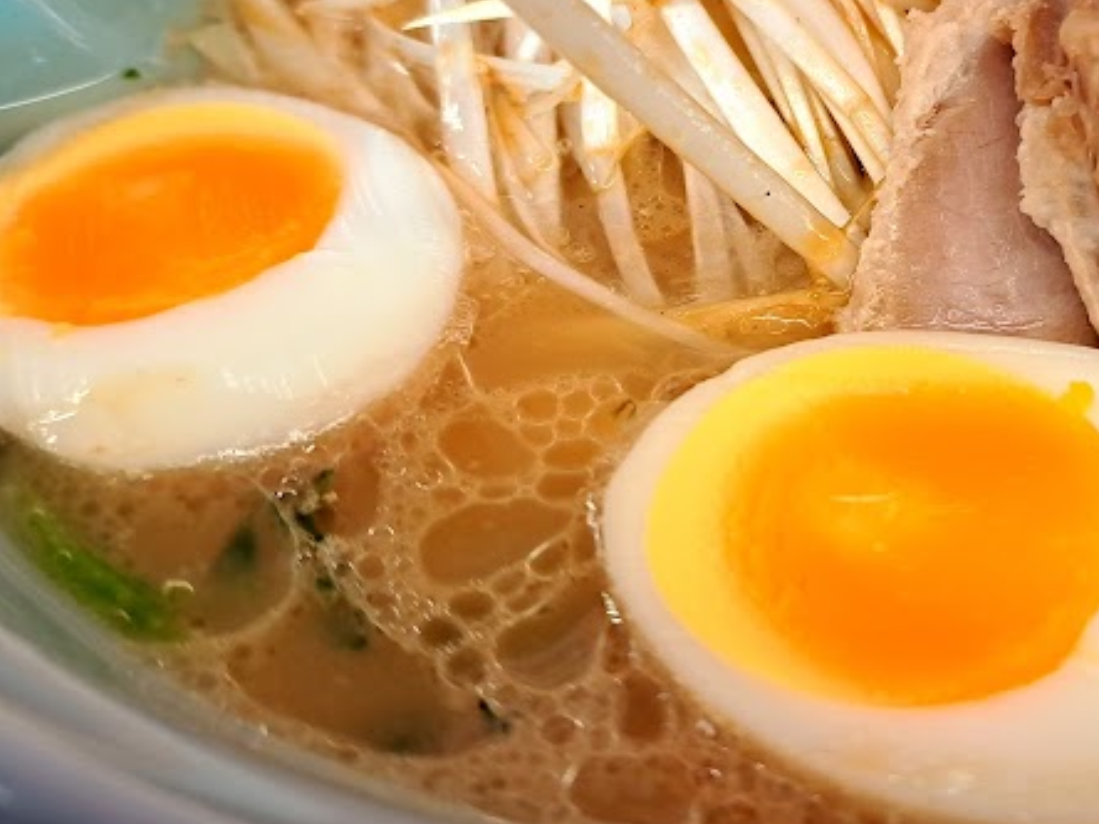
Quick one: depth of the soft-boiled egg half at (1018, 592), in inches?
5.0

